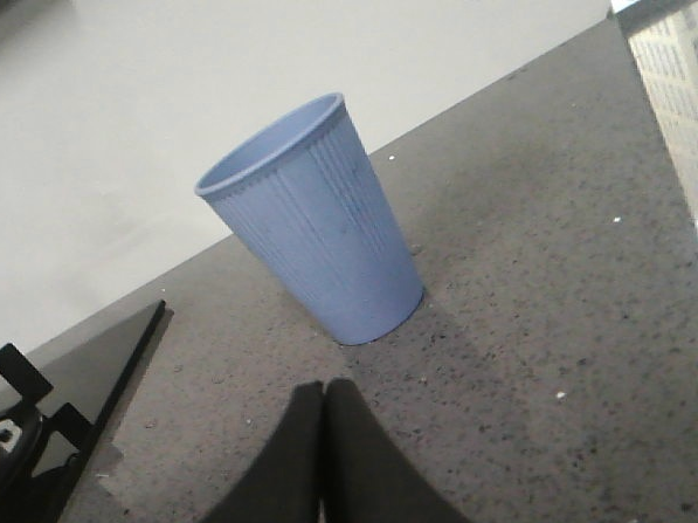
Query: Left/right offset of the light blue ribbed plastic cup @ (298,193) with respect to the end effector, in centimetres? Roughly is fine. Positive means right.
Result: -1
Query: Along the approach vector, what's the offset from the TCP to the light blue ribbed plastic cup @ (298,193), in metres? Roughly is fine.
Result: 0.14
